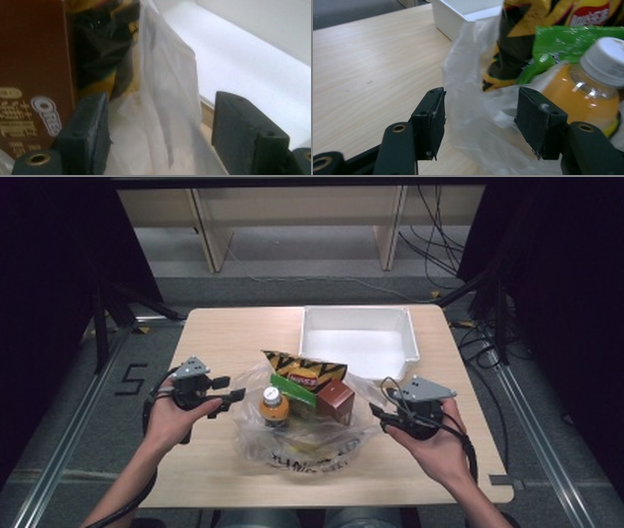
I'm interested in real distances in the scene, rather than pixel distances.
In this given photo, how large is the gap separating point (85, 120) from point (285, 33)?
0.400 m

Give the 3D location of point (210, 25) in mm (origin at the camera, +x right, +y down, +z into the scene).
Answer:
(86, -98, 429)

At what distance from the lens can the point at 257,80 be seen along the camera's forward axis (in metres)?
0.366

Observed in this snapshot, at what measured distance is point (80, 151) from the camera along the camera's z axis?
0.069m

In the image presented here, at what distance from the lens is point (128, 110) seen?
25.1 centimetres

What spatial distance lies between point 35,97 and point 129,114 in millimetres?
123

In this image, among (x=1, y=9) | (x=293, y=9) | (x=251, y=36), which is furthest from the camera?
(x=251, y=36)

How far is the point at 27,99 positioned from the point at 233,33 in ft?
1.160

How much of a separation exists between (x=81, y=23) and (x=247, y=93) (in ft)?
0.815

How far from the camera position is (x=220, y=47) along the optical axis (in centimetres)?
39.8

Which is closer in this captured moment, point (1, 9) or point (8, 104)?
point (1, 9)

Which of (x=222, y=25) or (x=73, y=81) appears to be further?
(x=222, y=25)

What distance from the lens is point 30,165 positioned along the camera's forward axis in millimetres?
61

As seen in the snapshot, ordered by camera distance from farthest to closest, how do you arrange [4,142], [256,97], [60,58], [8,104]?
1. [256,97]
2. [4,142]
3. [8,104]
4. [60,58]

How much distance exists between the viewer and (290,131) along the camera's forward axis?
1.047 ft

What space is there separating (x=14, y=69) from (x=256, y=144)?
0.356 ft

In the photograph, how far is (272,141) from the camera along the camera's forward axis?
0.071 meters

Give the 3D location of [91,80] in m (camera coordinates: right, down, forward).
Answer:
(-0.049, -0.006, 0.200)

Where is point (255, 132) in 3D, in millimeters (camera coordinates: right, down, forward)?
(27, 12, 74)

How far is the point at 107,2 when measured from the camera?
0.161 metres

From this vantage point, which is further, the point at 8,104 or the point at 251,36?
the point at 251,36

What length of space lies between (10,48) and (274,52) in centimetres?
38.8

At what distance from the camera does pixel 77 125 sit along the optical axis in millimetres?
75
